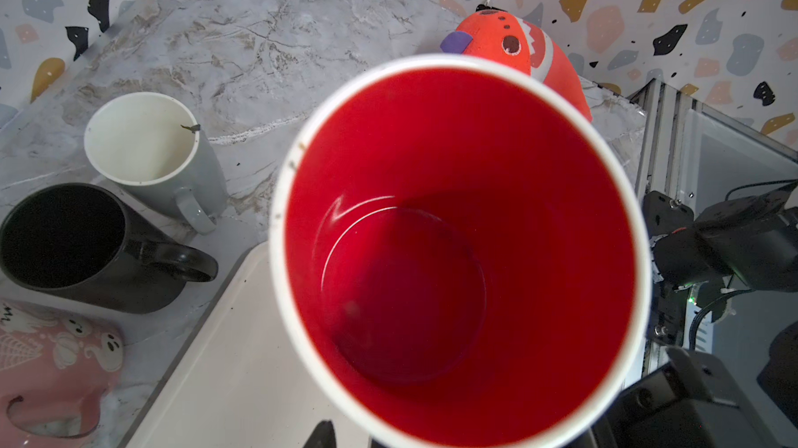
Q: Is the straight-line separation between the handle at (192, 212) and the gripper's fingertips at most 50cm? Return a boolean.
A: True
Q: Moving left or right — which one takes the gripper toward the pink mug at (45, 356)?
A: Left.
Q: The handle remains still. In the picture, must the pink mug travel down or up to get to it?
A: Up.
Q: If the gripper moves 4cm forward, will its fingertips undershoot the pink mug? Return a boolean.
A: True
